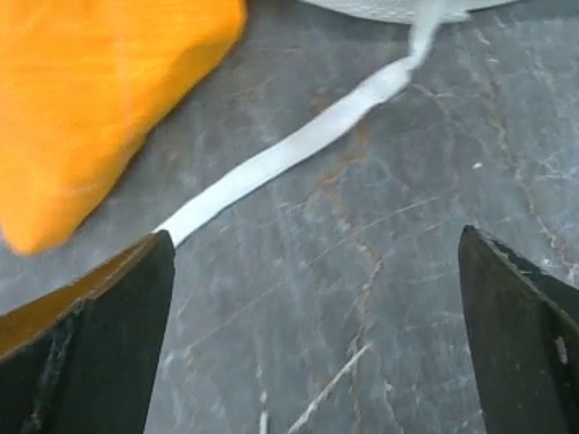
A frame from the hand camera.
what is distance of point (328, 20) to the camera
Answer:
roughly 235 mm
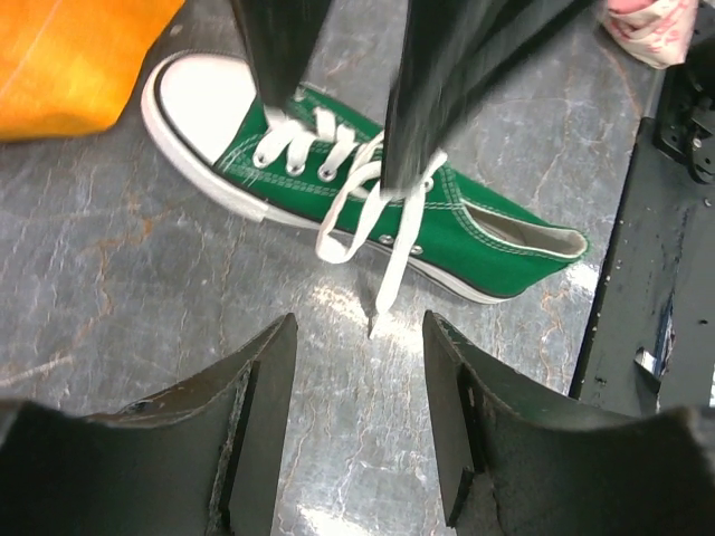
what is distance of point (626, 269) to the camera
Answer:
roughly 347 mm
